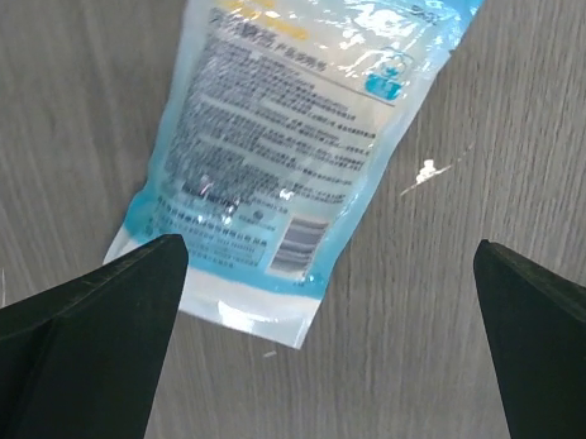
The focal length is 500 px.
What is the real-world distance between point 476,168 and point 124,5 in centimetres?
14.4

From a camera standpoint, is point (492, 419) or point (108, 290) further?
point (492, 419)

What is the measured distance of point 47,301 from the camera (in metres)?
0.097

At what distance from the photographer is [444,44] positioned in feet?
0.542

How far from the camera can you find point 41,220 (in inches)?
8.75

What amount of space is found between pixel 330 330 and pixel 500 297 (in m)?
0.126

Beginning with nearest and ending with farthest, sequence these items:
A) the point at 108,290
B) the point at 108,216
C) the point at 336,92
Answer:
the point at 108,290, the point at 336,92, the point at 108,216

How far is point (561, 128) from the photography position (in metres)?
0.181

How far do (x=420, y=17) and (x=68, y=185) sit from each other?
0.154 meters

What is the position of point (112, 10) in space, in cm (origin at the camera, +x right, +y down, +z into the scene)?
(-6.3, -7.3, 17.5)

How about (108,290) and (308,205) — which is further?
(308,205)

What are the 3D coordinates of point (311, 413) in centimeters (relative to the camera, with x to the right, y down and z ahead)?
(1.1, 10.4, 27.1)

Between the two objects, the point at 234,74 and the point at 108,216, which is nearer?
the point at 234,74

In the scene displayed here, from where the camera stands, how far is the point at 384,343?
0.796ft

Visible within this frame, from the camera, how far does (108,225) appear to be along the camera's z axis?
22.1 centimetres

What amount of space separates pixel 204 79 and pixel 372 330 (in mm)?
140

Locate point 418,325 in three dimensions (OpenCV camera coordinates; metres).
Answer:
(0.060, 0.051, 0.235)

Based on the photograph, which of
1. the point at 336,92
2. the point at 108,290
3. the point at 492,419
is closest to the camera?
the point at 108,290

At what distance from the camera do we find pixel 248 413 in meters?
0.275

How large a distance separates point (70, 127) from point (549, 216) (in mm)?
198

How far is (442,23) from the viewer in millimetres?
162

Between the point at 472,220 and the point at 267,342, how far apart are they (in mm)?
114

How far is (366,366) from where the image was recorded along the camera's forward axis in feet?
0.823
